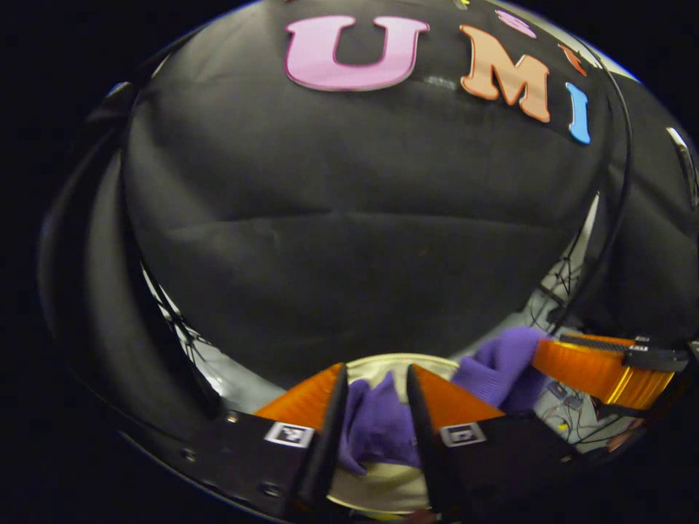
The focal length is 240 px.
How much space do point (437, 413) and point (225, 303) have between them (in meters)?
0.46

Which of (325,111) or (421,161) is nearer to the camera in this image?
(325,111)

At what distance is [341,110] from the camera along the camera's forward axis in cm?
32.7

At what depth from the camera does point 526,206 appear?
0.44 metres

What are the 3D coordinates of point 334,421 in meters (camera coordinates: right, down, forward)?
(-0.009, 0.076, 0.076)

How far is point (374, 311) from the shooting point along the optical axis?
528mm

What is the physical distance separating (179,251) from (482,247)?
0.66 metres

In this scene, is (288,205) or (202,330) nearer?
(288,205)

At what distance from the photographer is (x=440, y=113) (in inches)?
13.26

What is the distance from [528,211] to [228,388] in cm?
113.3

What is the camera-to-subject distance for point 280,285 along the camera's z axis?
447mm

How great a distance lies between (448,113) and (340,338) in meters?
0.62

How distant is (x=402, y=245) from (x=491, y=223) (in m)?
0.23

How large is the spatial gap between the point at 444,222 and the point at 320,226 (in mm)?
250

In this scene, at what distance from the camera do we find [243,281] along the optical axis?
420 mm

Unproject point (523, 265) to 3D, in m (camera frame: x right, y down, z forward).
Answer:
(0.496, 0.009, 0.531)

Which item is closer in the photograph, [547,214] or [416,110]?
[416,110]

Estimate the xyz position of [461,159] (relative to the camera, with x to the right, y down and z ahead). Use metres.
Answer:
(0.217, -0.238, 0.385)

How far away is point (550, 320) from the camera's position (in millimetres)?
884

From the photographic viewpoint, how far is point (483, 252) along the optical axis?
0.50 m

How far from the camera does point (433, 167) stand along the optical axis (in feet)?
1.28
